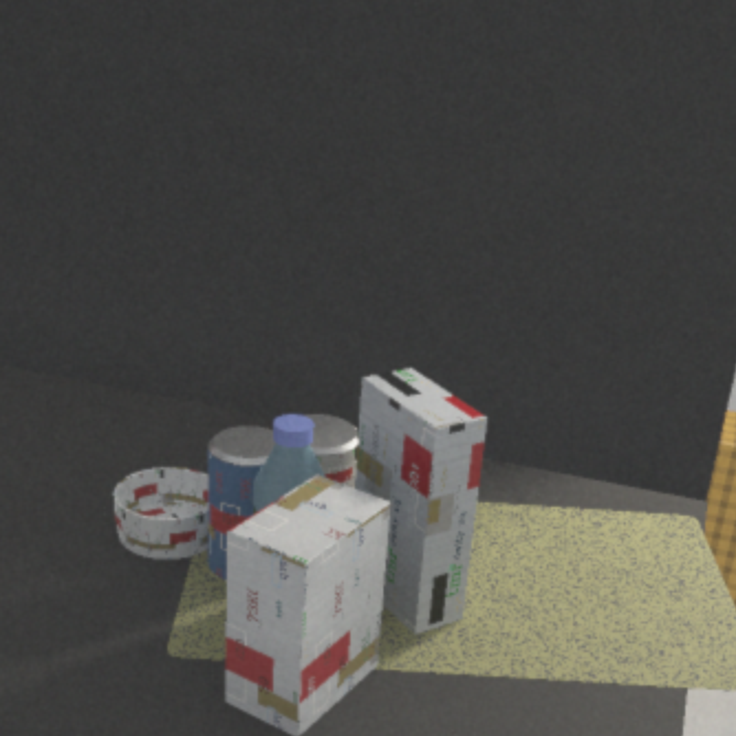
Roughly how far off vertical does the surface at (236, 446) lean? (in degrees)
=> 88
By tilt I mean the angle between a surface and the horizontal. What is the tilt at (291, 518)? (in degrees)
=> 0
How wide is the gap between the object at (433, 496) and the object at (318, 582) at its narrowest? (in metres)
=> 0.05
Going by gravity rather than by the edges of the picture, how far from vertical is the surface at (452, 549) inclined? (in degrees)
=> 0
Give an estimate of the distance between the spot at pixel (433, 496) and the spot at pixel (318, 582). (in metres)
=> 0.15
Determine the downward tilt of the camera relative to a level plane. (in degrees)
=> 23
